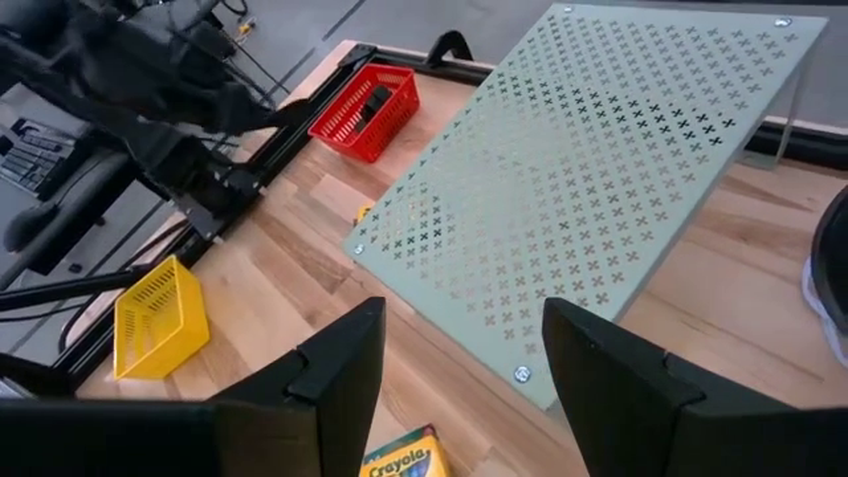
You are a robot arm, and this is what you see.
Sideways move to line up with the Crayola box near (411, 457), please. Round it.

Left by 2 cm.

Where does the Crayola box lie vertically with respect to the gripper's line of approach, according to the wrist camera? Round it.

Down by 24 cm.

Would a 8 cm advance of the TCP along its approach vector fall short of the Crayola box? Return a boolean.

True

